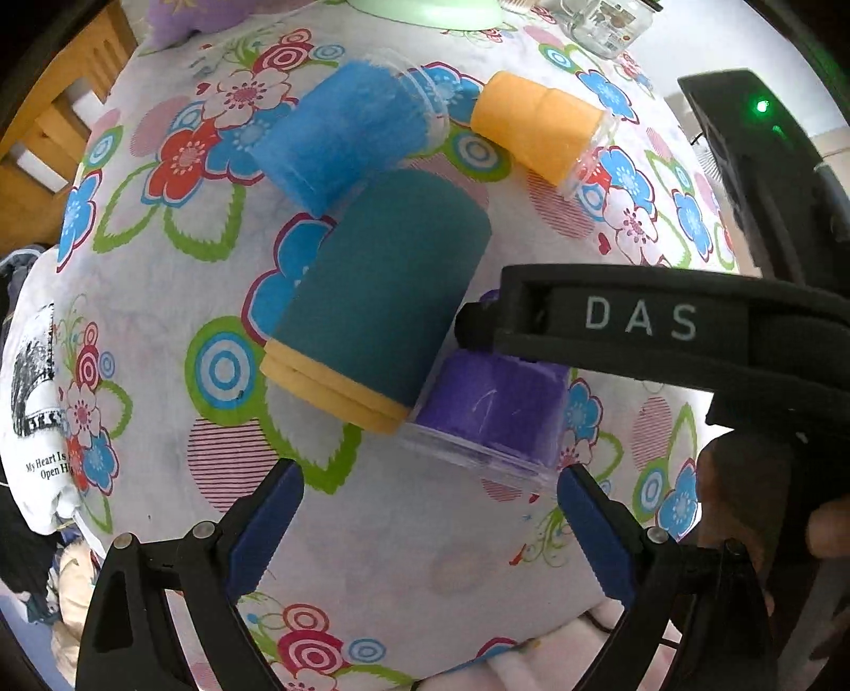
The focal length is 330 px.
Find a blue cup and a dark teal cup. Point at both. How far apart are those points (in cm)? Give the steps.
Blue cup: pixel (340, 138), depth ≈ 11.2 cm
Dark teal cup: pixel (383, 314), depth ≈ 11.4 cm
Offset across the image ≈ 8.3 cm
Depth offset = 11.4 − 11.2 = 0.2 cm
Total distance = √(offset across the image² + depth offset²) = √(8.3² + 0.2²) = 8.3 cm
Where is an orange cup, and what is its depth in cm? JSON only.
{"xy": [537, 127], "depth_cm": 14.2}
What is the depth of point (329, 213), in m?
0.161
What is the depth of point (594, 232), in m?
0.202
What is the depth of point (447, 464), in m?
0.175
